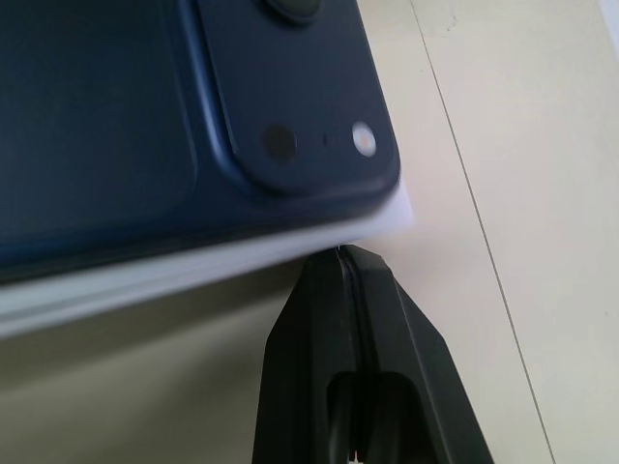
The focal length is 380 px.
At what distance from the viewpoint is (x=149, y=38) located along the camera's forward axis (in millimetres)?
62

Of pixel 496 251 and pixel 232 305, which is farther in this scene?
pixel 496 251

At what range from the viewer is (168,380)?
79mm

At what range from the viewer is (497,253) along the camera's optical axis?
0.444ft

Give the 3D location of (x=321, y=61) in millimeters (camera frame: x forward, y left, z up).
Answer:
(78, -3, 35)

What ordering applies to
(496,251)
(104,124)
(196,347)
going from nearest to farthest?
1. (104,124)
2. (196,347)
3. (496,251)

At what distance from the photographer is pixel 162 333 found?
0.080m

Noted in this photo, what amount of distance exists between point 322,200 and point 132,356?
0.049m

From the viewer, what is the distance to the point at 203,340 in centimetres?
8.3

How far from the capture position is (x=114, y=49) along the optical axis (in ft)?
0.193

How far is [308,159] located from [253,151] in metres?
0.012

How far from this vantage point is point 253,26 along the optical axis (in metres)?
0.069

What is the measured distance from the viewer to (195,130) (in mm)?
60

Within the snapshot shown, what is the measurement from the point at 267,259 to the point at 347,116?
0.111 ft

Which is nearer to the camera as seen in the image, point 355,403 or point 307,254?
point 355,403

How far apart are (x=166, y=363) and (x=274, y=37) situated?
6.9 cm

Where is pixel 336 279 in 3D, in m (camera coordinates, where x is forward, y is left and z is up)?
(0.072, -0.006, -0.009)

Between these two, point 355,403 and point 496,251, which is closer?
point 355,403

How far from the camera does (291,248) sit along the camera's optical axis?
7.8 centimetres

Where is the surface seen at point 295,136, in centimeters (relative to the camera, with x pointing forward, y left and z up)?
(7.0, 0.2, 1.8)

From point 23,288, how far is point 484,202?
0.139 m

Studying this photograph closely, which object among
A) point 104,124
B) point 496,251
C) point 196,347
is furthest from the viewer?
point 496,251

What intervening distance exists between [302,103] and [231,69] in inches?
0.58
